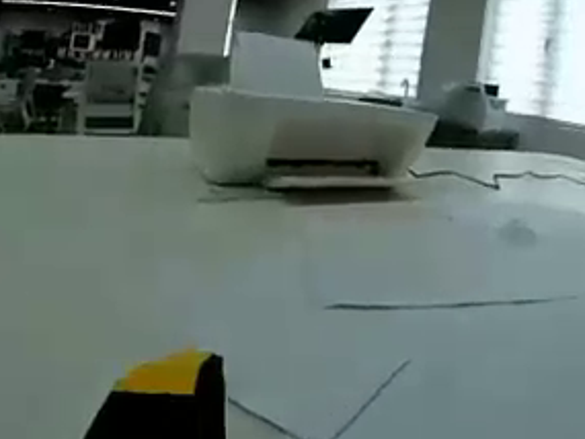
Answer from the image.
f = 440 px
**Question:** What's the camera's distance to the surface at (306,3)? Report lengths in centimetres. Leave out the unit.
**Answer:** 504.8

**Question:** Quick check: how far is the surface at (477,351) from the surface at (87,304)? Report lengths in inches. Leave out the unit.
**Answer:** 11.2

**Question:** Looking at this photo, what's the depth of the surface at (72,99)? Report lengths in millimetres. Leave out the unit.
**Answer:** 3201

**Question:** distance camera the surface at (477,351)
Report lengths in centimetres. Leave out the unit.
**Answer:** 27.3

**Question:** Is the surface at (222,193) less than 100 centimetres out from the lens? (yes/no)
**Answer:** yes

